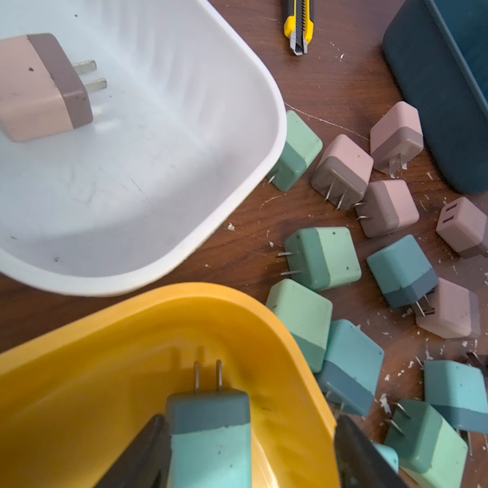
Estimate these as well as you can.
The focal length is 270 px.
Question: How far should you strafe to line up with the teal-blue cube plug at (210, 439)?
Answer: Just about 0.018 meters left.

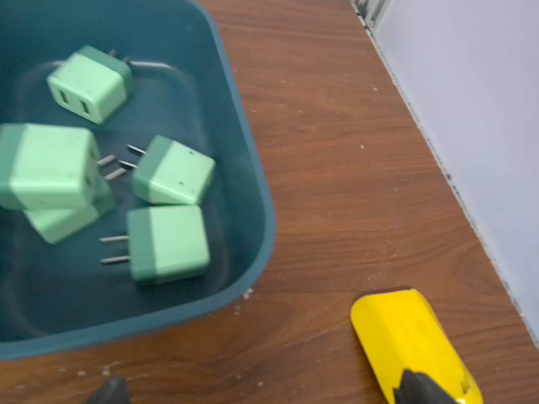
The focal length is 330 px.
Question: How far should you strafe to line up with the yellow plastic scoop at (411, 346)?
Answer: Just about 0.107 meters right.

